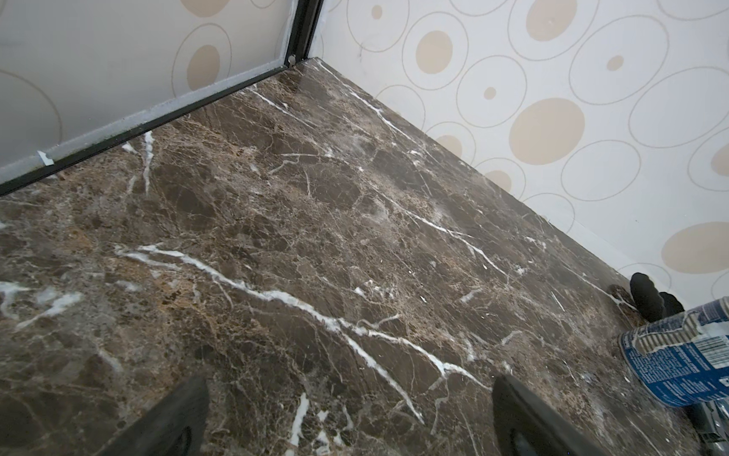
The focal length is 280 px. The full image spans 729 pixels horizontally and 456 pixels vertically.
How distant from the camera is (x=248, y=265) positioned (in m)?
0.213

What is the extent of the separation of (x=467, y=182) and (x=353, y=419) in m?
0.385

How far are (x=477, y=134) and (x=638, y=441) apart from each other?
0.431m

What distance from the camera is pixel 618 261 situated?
57.9 centimetres

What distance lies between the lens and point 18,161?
21.7 centimetres

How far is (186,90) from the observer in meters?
0.347

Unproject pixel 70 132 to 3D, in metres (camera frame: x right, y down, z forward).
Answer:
(-0.269, -0.081, 0.244)

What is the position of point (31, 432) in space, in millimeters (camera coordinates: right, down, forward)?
(-150, 86, 118)

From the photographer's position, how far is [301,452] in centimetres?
16.2

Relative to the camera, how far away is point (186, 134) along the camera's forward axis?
259mm

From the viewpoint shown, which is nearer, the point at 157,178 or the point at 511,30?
the point at 157,178

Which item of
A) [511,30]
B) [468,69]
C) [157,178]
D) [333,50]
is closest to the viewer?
[157,178]

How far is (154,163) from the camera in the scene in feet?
0.743

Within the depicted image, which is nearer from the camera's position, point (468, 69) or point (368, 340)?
point (368, 340)

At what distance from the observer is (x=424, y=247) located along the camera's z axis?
12.80 inches

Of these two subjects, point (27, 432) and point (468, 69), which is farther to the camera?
point (468, 69)

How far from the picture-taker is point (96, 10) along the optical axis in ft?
0.707

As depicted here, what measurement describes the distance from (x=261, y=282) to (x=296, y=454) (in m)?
0.105

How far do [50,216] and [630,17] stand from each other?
64.2 cm

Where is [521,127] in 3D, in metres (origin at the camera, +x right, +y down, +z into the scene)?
(0.266, -0.160, 0.502)

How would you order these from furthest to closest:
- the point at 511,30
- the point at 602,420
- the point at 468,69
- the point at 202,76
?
the point at 468,69 → the point at 511,30 → the point at 202,76 → the point at 602,420

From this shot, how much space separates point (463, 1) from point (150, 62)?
0.424 metres

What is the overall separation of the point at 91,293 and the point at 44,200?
0.073 meters
